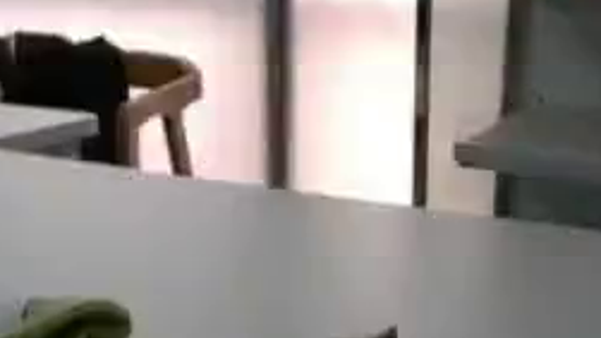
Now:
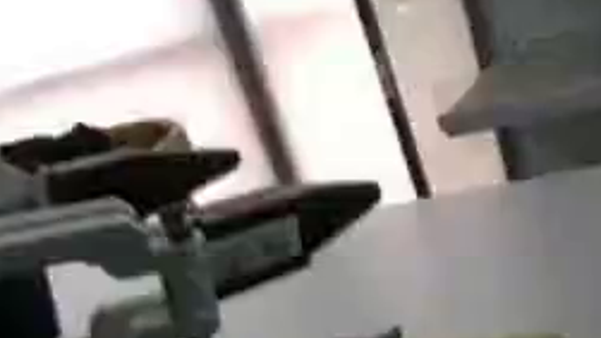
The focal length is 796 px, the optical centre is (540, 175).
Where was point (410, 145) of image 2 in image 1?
[422, 160]
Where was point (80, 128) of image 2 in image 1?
[99, 41]
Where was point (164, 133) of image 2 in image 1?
[180, 75]
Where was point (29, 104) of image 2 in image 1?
[57, 1]
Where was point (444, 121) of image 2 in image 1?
[459, 149]
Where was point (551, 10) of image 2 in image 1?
[584, 82]
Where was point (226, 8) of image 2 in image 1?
out of view
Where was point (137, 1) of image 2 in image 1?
out of view
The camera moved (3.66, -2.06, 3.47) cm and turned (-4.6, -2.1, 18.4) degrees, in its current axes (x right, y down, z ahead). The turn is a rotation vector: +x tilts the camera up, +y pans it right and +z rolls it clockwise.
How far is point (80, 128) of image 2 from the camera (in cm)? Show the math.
In image 1: (99, 41)
Lens distortion: small
Corrected for the turn = (99, 41) rotated by (4.6, 2.1, -18.4) degrees = (103, 120)
Parallax in x = 103 - 80 = 23 px
Pixels from centre = 103 - 540 = -437 px
Depth = (focal length * move right - pixels from centre * move ahead) / parallax = (796 * 3.66 - (-437) * 3.47) / 23 = (2913.36 - (-1516.39)) / 23 = 4429.75 / 23 = 192.6 cm
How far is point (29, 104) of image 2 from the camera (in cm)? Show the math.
In image 1: (57, 1)
Lens distortion: too large to triangulate
Depth by eye ≈ 218.3 cm
